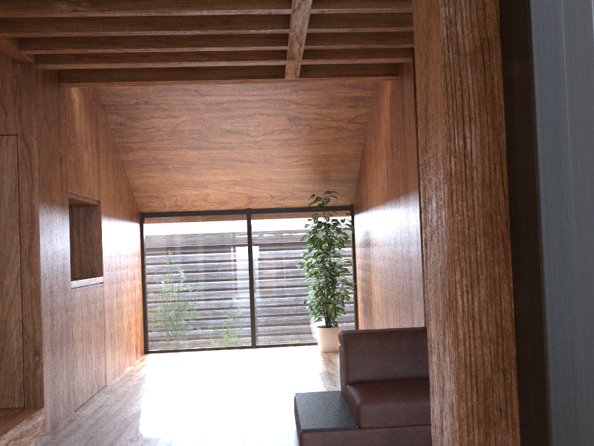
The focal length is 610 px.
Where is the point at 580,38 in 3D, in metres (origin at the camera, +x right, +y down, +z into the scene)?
(0.22, -0.14, 0.47)

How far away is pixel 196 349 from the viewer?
22.2 feet

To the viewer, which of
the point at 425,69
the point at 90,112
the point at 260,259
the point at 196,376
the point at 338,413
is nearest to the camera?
the point at 425,69

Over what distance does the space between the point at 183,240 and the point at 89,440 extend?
342 centimetres

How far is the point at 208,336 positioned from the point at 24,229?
10.9 feet

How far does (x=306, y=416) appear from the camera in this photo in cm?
323

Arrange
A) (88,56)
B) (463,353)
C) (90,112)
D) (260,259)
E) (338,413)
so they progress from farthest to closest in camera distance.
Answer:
(260,259)
(90,112)
(88,56)
(338,413)
(463,353)

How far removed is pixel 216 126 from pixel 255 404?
265 cm

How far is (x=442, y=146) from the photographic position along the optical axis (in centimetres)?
56

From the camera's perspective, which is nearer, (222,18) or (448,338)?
(448,338)

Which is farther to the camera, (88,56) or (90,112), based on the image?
(90,112)

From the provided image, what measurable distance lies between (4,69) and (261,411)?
273 cm

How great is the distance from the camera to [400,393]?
10.2 feet

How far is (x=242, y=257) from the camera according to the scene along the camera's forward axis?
6.86 meters

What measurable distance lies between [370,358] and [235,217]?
3.68m

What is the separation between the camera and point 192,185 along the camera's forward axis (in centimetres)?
645

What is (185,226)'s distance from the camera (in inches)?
270

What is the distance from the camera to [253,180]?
21.1ft

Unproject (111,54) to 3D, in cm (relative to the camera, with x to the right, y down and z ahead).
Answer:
(-117, -106, 390)

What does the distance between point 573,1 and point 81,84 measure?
14.1ft

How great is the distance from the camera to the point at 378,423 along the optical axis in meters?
3.00

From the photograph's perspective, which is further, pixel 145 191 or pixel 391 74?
pixel 145 191

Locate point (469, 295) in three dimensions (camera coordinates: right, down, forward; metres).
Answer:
(0.16, 0.07, 0.55)
